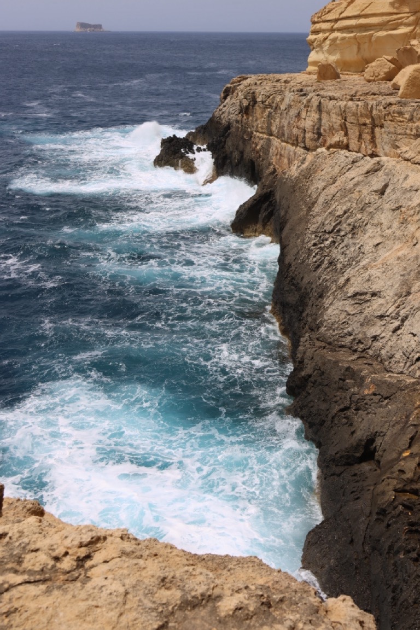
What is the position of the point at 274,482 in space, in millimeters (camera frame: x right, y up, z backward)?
(1809, -4678, -16953)

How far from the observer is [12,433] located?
62.5 ft

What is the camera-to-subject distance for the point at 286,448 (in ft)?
59.7

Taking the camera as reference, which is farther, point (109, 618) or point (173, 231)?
point (173, 231)

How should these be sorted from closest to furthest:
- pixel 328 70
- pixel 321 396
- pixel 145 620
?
pixel 145 620, pixel 321 396, pixel 328 70

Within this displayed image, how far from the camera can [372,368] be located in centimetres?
1644

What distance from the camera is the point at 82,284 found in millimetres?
28906

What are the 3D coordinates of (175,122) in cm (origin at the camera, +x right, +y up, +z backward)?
(-363, 2017, -6356)

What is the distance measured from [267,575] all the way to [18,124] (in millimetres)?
62473

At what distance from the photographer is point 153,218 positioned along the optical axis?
36531 millimetres

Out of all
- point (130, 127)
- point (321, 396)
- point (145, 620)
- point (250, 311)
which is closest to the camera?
point (145, 620)

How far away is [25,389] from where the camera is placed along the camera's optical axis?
21281mm

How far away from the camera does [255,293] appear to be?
2734cm

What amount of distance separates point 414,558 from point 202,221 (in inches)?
1043

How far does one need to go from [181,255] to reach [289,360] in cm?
1127

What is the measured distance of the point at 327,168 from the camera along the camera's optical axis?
24016 mm

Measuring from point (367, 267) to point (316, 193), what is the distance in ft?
18.6

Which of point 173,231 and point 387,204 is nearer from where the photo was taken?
point 387,204

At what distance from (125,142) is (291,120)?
98.5 ft

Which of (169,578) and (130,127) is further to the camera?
(130,127)

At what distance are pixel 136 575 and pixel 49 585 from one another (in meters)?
1.02

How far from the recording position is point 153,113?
69562mm

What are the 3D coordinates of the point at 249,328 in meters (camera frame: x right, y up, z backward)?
(1.58, -0.56, -24.55)
